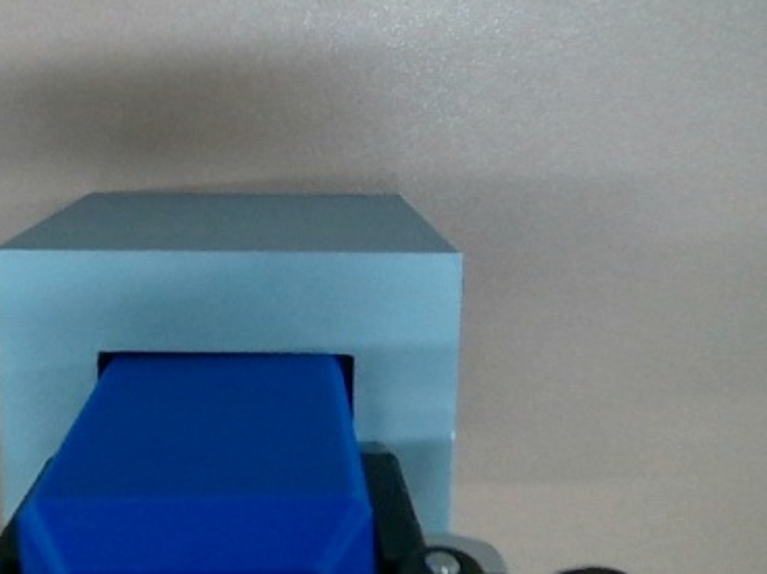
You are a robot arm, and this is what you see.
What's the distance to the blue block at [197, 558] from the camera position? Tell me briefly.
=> 9.9 cm or so.
